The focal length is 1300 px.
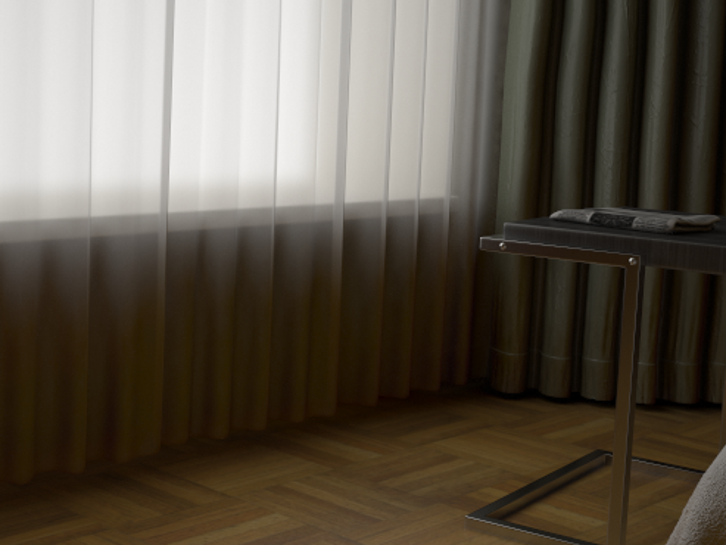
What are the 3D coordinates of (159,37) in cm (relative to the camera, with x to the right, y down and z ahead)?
(-36, -42, 231)

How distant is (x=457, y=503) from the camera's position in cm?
233

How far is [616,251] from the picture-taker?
2.02m

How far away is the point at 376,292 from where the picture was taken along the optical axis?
9.21 ft

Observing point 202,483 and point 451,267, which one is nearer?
point 202,483

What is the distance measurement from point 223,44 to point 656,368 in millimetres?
1309

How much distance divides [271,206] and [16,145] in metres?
0.57

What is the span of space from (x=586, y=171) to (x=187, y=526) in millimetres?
1413

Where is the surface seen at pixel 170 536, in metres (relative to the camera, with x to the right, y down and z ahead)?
(-0.31, 0.42, 2.09)

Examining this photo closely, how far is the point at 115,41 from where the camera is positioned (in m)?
2.26

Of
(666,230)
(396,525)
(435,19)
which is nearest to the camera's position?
(666,230)

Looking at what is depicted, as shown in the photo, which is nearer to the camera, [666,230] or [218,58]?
[666,230]

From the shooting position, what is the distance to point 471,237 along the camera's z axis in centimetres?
303

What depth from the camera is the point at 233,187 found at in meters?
2.47

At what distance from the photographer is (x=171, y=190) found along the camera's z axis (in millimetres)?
2414

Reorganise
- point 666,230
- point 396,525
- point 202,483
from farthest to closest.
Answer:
point 202,483 > point 396,525 > point 666,230

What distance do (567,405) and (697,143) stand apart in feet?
2.24

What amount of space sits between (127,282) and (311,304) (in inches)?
19.3

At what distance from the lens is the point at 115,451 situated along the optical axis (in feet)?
7.69

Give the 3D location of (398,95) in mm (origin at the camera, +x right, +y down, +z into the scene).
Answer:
(77, -388, 2840)

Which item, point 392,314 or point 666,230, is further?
point 392,314

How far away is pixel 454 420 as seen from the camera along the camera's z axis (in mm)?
2906

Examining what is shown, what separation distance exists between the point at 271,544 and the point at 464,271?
1.12 m
